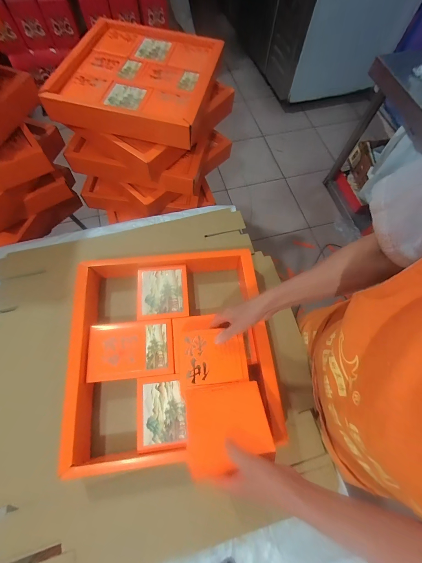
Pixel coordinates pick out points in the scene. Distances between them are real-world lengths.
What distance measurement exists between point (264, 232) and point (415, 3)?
1.977 meters

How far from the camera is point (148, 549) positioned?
17.72 inches

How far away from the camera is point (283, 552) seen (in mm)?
481

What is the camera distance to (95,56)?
2.354 ft

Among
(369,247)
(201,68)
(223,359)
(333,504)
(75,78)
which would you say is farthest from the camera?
(201,68)

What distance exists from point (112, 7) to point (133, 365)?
2.098 m

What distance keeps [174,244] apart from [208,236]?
0.094m

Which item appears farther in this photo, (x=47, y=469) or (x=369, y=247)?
(x=47, y=469)

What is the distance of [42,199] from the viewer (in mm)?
822

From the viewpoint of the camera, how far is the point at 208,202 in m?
0.990

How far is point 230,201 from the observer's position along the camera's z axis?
5.454 feet

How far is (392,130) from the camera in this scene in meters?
1.867

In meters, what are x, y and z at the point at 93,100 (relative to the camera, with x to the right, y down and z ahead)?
(-0.324, -0.500, 0.699)

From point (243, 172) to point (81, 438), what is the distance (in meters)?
1.683

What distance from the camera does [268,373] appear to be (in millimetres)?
501

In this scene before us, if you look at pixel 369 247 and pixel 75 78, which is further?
pixel 75 78

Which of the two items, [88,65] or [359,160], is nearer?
[88,65]

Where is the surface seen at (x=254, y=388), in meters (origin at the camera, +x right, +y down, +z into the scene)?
(0.074, 0.182, 0.432)

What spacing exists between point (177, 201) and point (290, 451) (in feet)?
2.525

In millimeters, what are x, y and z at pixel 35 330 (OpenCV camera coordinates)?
(-412, 114, 592)

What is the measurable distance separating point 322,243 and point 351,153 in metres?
0.579

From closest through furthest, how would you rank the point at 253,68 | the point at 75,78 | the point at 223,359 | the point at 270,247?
the point at 223,359, the point at 75,78, the point at 270,247, the point at 253,68

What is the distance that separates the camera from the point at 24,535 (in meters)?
0.449
